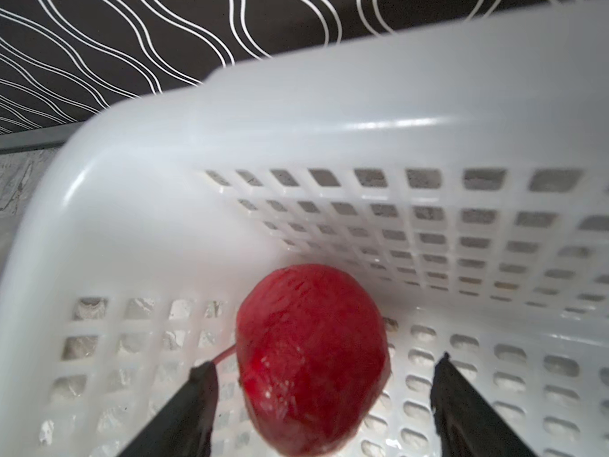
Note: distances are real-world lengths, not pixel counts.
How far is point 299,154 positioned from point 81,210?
0.228 feet

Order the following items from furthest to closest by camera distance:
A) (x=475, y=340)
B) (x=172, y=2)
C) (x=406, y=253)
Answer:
(x=172, y=2) > (x=475, y=340) > (x=406, y=253)

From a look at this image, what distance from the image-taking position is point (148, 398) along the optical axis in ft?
0.367

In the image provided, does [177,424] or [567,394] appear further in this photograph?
[567,394]

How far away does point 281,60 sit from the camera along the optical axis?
2.30 inches

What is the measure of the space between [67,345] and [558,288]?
0.470 feet

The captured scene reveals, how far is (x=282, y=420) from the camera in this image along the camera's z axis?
0.092m

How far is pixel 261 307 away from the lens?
0.105 meters

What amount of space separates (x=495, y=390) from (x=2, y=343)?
0.156 metres

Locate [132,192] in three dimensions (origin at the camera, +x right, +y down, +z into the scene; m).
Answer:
(-0.049, -0.010, 0.089)

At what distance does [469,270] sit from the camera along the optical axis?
9.0 cm

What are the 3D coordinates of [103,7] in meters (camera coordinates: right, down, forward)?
(-0.125, -0.130, 0.188)

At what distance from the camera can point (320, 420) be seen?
0.092 metres

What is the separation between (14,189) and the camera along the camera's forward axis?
351mm

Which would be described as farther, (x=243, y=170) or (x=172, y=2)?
(x=172, y=2)

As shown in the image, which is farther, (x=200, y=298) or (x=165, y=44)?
(x=165, y=44)

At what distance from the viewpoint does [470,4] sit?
0.137 meters

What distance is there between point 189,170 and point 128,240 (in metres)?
0.036

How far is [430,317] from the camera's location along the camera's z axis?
0.126 m

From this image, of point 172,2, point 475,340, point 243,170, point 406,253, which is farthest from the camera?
point 172,2

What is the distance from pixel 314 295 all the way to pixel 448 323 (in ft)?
0.205

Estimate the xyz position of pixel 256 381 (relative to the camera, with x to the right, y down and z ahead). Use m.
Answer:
(-0.014, 0.043, 0.095)
